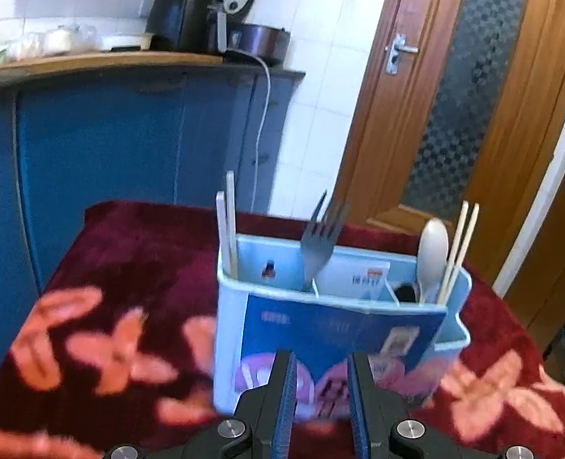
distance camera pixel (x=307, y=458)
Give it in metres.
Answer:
It's about 0.208m away.
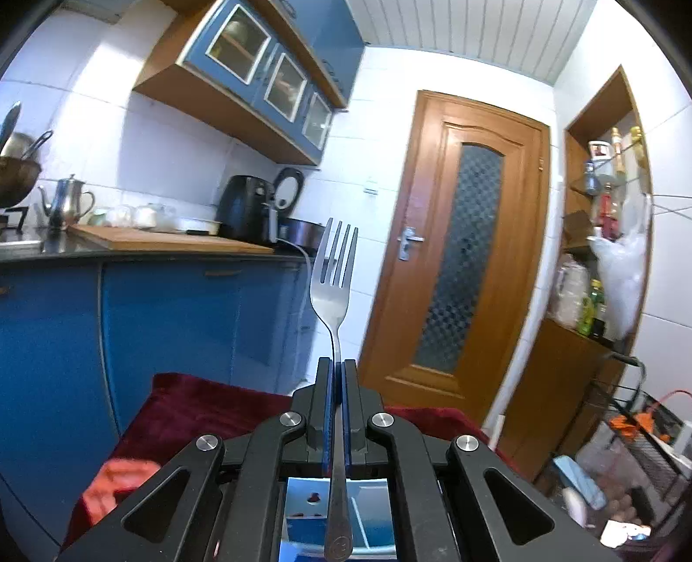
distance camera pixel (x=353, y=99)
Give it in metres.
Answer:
It's about 1.449m away.
